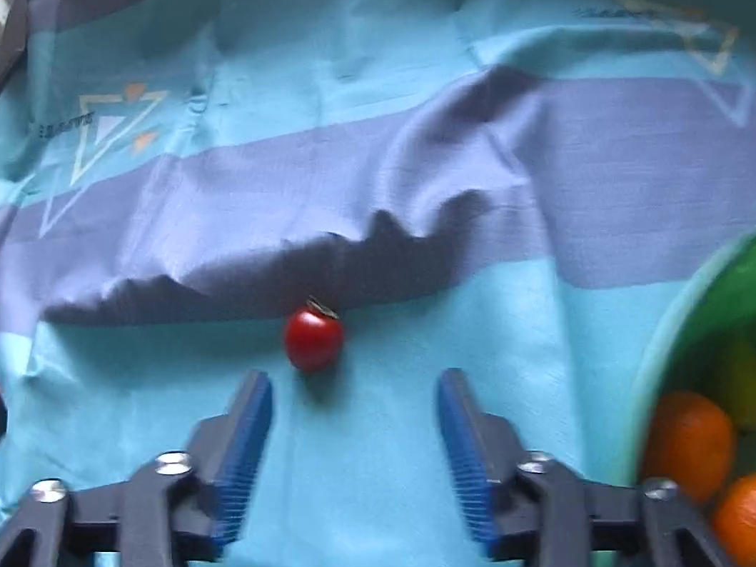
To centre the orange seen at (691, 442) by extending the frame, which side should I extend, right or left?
right

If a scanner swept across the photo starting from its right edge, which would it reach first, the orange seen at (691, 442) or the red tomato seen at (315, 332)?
the orange

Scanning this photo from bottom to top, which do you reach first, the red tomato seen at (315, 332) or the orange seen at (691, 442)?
the orange

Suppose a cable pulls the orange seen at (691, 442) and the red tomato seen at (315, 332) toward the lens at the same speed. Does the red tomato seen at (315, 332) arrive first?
no

